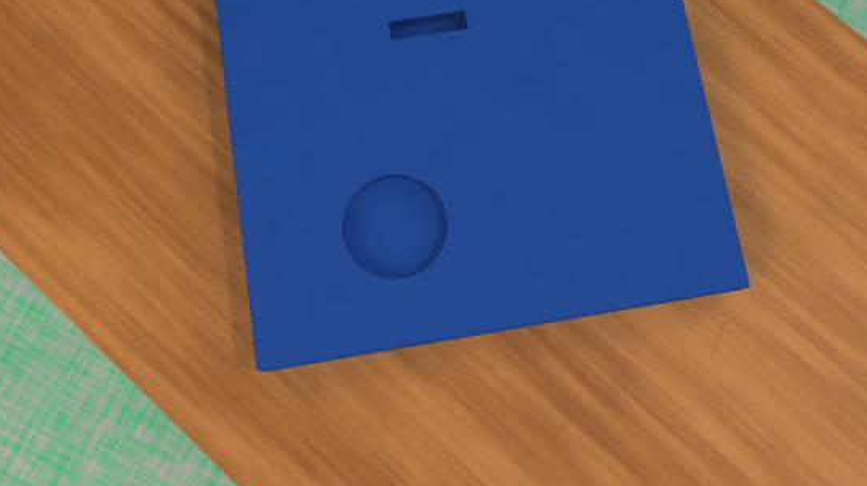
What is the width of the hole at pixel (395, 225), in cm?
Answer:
Roughly 4 centimetres
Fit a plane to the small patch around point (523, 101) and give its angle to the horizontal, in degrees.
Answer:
Roughly 0 degrees
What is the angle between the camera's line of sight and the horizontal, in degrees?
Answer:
Roughly 82 degrees
